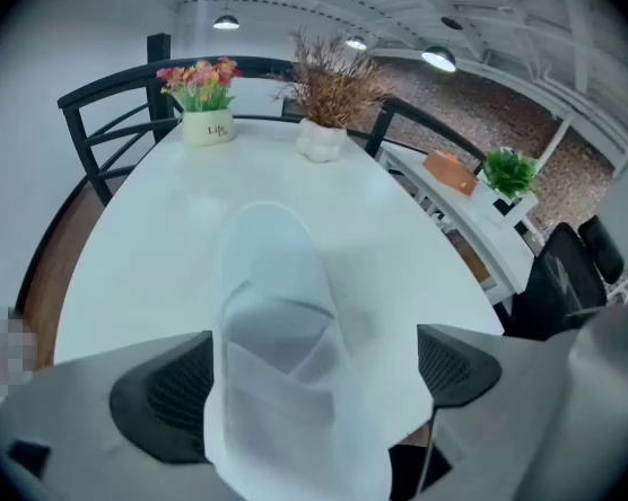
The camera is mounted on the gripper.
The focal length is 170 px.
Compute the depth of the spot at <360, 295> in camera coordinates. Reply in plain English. It's roughly 0.173 m from the lens.
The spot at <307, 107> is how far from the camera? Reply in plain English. Roughly 0.284 m from the viewpoint.
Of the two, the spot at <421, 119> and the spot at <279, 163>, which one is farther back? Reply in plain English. The spot at <421, 119>, by depth.
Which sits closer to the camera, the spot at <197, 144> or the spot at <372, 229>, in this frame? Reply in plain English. The spot at <372, 229>, by the look of it.
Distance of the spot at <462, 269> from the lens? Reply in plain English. About 0.243 m from the camera.
